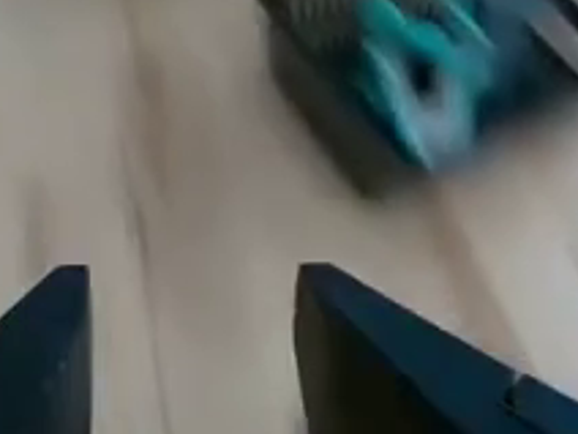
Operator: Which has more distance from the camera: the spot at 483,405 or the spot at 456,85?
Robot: spot at 456,85
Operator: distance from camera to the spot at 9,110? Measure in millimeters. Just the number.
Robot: 372
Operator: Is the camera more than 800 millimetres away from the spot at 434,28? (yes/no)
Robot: no
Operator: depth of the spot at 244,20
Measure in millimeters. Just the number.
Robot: 426
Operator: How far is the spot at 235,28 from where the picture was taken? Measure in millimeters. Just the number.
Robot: 423
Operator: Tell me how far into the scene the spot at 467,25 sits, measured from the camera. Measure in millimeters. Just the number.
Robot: 404
